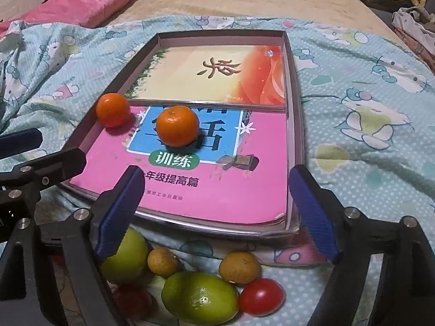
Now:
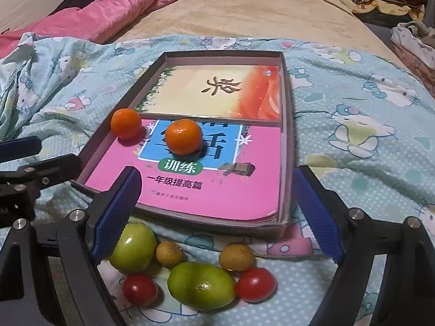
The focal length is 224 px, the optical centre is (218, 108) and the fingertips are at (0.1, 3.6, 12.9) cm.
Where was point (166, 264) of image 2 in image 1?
[159, 273]
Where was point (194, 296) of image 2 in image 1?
[191, 311]
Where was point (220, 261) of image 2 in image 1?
[220, 272]
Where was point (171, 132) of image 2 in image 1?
[163, 120]
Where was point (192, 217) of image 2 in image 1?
[188, 221]
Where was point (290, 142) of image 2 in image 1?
[298, 130]
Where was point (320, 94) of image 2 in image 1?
[327, 76]
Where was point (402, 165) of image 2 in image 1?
[418, 157]
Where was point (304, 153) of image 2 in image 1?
[314, 144]
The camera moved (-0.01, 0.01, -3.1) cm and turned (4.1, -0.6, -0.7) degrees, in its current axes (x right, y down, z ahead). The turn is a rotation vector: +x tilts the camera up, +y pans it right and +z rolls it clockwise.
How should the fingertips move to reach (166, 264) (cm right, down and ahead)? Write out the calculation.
In image 1: (159, 273)
Lens distortion: too large to triangulate
Depth ≈ 15.0 cm
Right of the camera ≈ -4.4 cm
Down from the camera ≈ 13.1 cm
Offset = (right, down, depth) - fingertips = (-4.4, 13.1, 15.0) - (0.1, 3.6, 12.9) = (-4.5, 9.5, 2.1) cm
Would the fingertips close on that exact spot? no
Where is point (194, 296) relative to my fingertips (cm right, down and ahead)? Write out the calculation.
In image 1: (191, 311)
Lens distortion: too large to triangulate
Depth ≈ 11.8 cm
Right of the camera ≈ -1.7 cm
Down from the camera ≈ 13.6 cm
Offset = (right, down, depth) - fingertips = (-1.7, 13.6, 11.8) - (0.1, 3.6, 12.9) = (-1.8, 10.0, -1.1) cm
Would the fingertips close on that exact spot? no
